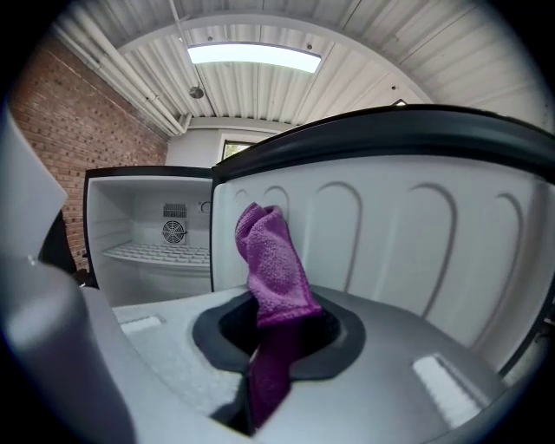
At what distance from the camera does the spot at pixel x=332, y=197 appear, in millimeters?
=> Around 87 mm
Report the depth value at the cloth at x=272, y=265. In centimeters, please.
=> Around 8.5 cm
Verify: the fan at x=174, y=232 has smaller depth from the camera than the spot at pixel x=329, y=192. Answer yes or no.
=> No
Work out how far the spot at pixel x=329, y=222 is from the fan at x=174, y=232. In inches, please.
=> Around 18.9 in
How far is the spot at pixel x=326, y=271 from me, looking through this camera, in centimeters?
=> Around 9.1 cm
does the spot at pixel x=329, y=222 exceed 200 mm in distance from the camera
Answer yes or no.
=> No
